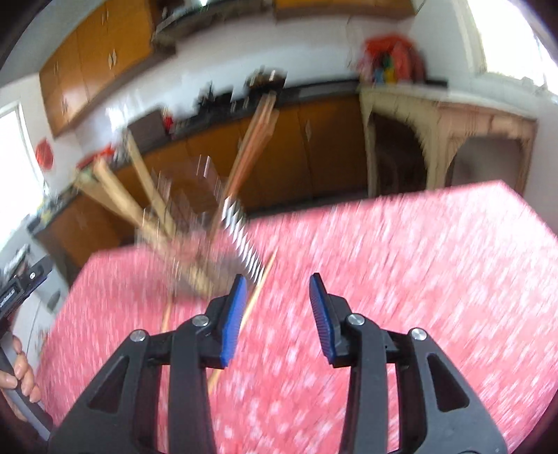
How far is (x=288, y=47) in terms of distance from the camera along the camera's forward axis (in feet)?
4.103

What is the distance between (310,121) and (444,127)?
0.841 m

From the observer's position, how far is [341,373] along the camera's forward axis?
0.553 ft

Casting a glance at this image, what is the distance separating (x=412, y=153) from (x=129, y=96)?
2.296 m

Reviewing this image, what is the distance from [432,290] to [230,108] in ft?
4.836

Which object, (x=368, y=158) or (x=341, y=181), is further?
(x=341, y=181)

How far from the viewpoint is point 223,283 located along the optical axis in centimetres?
28.4

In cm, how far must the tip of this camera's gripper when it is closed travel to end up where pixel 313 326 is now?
12.3

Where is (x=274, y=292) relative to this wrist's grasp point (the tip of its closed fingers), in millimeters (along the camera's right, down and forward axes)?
(-6, 47, 142)

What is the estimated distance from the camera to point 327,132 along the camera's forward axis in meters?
1.197

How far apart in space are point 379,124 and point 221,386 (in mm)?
1355

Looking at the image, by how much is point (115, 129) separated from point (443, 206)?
242.4 centimetres

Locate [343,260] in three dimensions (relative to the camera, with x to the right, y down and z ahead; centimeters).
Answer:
(9.1, 4.5, 28.6)

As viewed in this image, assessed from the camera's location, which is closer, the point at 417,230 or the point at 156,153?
the point at 417,230

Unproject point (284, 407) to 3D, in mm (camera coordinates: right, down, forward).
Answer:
(6, 171, 152)

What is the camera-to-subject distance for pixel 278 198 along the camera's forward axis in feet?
4.878

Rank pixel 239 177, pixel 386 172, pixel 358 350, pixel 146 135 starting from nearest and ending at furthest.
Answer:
1. pixel 358 350
2. pixel 239 177
3. pixel 386 172
4. pixel 146 135

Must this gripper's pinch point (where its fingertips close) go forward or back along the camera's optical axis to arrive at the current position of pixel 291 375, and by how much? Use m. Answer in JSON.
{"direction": "forward", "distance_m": 0.049}

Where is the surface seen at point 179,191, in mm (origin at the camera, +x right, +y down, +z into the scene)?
(-705, -259, 1405)

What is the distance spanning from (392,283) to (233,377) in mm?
217

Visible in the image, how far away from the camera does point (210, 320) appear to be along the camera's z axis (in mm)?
79

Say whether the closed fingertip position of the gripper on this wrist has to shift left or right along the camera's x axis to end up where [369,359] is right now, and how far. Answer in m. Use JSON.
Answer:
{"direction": "right", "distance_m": 0.028}

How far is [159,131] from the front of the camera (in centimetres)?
153.9

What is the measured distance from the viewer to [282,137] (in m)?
1.219

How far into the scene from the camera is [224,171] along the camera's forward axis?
1341 millimetres

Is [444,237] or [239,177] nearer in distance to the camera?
[239,177]

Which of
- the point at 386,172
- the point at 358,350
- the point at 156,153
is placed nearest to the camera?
the point at 358,350
